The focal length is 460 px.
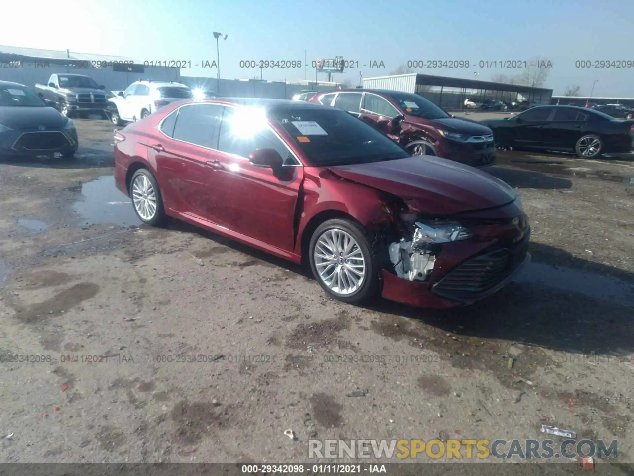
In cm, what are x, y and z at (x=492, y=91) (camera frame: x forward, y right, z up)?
(5422, 2068, 1727)

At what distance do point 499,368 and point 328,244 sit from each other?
164 cm

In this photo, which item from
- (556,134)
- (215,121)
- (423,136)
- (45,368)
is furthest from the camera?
(556,134)

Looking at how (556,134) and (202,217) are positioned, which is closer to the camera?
(202,217)

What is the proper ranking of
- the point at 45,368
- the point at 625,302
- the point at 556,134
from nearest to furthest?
the point at 45,368, the point at 625,302, the point at 556,134

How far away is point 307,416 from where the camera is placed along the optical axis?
271 cm

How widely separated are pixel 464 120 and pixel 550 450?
851 cm

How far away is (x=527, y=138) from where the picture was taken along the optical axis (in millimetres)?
13680

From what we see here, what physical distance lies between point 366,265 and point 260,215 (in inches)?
50.2

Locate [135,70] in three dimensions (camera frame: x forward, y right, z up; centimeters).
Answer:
(3694, -1452, 1343)

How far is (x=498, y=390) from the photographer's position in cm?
296

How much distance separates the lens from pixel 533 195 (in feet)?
26.8

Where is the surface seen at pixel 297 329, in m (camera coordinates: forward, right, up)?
(3.64, -0.16, -0.72)

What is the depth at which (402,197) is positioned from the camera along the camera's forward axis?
3.64 meters

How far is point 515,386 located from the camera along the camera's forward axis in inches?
118

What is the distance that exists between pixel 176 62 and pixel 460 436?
26.2 meters

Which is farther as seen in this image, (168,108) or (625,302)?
(168,108)

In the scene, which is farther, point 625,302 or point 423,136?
point 423,136

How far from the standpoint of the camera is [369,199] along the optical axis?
3.66 meters

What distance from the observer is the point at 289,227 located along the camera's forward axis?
4227mm

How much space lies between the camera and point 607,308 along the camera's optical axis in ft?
13.2

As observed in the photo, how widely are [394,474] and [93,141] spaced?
45.2 feet

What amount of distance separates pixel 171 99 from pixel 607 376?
15.1m
